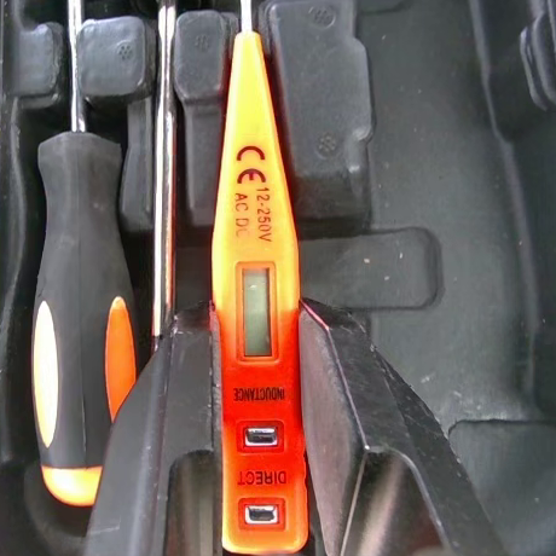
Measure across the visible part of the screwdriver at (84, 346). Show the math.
Real size ≈ 9.1 cm
Endpoints: (84, 102), (84, 505)
Size in the image = 505 - 102 = 403 px
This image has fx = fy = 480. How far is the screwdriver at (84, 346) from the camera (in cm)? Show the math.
Depth = focal length · real size / size in the image = 480 · 9.1 / 403 = 10.8 cm
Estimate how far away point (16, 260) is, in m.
0.108
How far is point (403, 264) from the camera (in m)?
0.112
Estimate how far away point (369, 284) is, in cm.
11.2
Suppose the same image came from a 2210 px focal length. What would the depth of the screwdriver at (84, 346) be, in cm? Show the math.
Depth = focal length · real size / size in the image = 2210 · 9.1 / 403 = 49.9 cm
